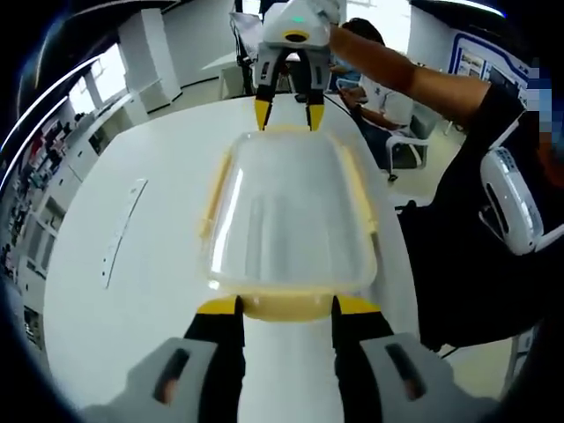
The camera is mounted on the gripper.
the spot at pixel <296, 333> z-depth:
0.202 m.
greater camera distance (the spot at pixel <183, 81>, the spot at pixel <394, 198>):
The spot at pixel <183, 81>.
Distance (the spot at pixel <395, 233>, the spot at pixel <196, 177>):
0.412 m.
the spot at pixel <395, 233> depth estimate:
0.273 m.
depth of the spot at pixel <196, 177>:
0.374 m.
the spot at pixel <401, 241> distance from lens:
0.263 m.
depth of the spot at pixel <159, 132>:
0.548 m.
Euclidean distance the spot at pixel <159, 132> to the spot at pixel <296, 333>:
0.766 m.
